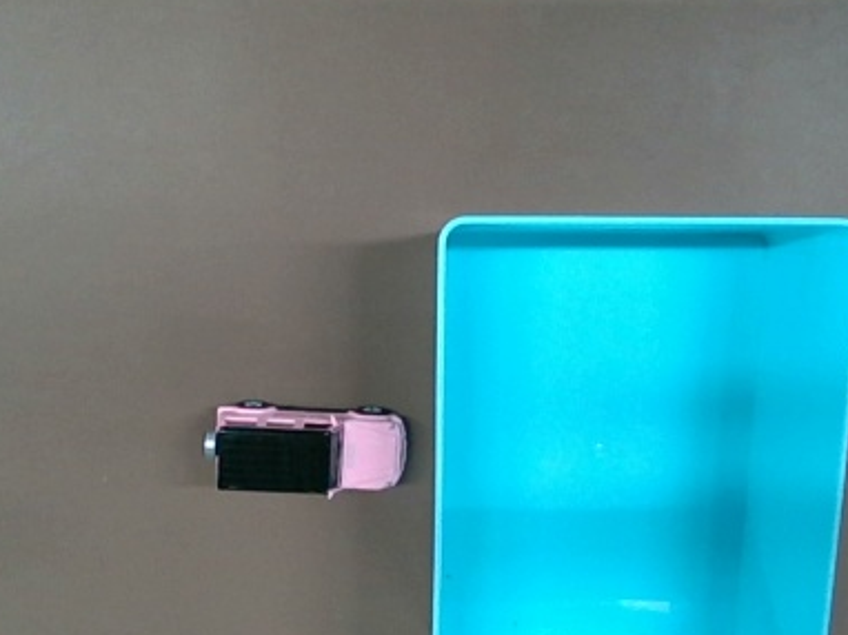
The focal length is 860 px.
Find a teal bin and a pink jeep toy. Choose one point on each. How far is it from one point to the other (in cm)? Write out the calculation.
Teal bin: at (644, 382), depth ≈ 59.3 cm
Pink jeep toy: at (269, 449), depth ≈ 54.7 cm
Difference across the image ≈ 25.6 cm
Depth difference = 59.3 − 54.7 = 4.6 cm
Distance = √(difference across the image² + depth difference²) = √(25.6² + 4.6²) = 26.0 cm
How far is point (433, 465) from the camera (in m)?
0.60
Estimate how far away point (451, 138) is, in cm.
56.4
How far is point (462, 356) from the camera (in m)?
0.59
